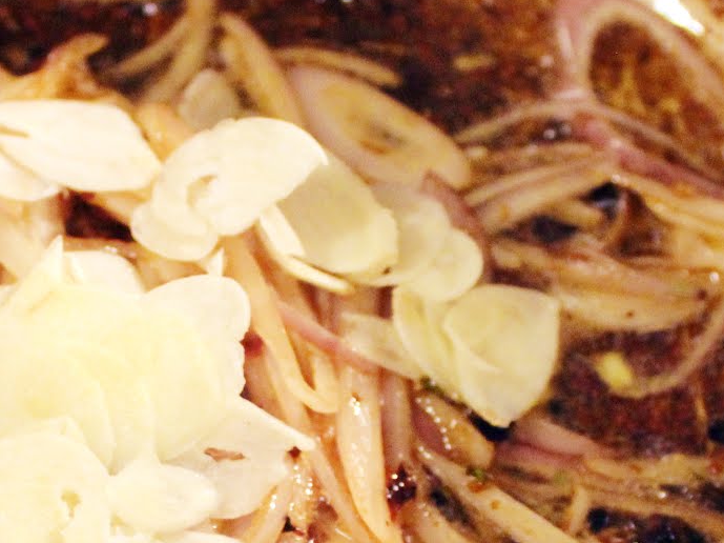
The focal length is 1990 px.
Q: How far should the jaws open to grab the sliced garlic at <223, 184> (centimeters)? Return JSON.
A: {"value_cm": 1.3}
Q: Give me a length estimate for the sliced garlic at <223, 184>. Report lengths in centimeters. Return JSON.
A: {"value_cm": 2.6}
